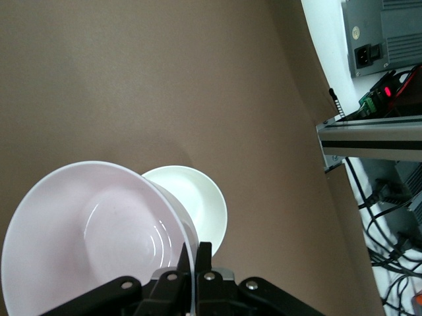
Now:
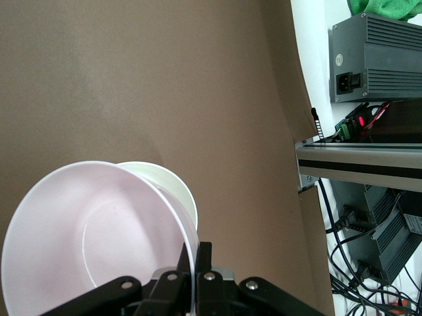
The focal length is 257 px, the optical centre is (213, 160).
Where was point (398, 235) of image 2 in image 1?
out of view
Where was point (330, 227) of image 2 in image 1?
[362, 202]
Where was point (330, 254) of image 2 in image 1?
[366, 228]
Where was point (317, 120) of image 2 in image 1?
[336, 99]
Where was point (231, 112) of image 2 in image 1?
[248, 106]
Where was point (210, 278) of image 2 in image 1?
on the gripper
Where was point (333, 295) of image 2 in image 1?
[373, 268]
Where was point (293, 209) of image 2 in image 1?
[321, 188]
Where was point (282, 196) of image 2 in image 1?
[308, 178]
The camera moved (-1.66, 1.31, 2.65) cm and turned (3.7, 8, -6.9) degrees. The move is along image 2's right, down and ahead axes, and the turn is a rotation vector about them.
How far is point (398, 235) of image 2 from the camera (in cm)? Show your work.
In image 1: out of view, so can't triangulate
Estimated depth ≈ 44.0 cm
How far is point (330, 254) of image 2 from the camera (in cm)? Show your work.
In image 1: (366, 228)
Lens distortion: small
Corrected for the turn = (366, 228) rotated by (-3.7, -8, 6.9) degrees = (314, 256)
Disparity in x = 314 − 330 = -16 px
Pixels from centre = 314 − 213 = 101 px
Depth = (focal length × move right − pixels from centre × move ahead) ÷ disparity = (257 × (-1.66) − 101 × 2.65) ÷ (-16) = (-426.62 − 267.65) ÷ (-16) = -694.27 ÷ (-16) = 43.4 cm
